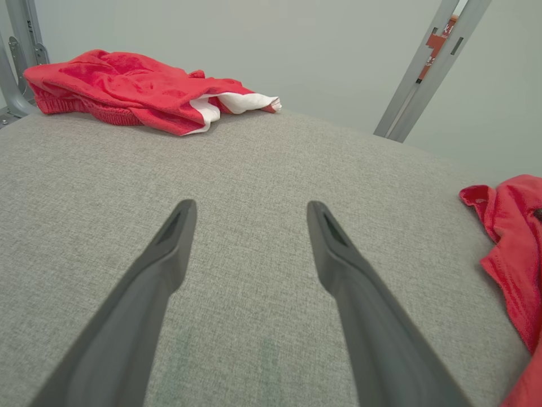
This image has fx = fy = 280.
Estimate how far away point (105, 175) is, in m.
0.233
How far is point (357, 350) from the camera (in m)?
0.064
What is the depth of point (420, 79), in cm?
60.9
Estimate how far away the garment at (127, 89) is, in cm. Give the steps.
Actual size: about 25.5 cm
Edges: (24, 73), (251, 109)
Size in the image = sqrt((251 - 24)^2 + (109 - 73)^2) = 230 px
Depth = focal length * actual size / size in the image = 280 * 25.5 / 230 = 31.0 cm
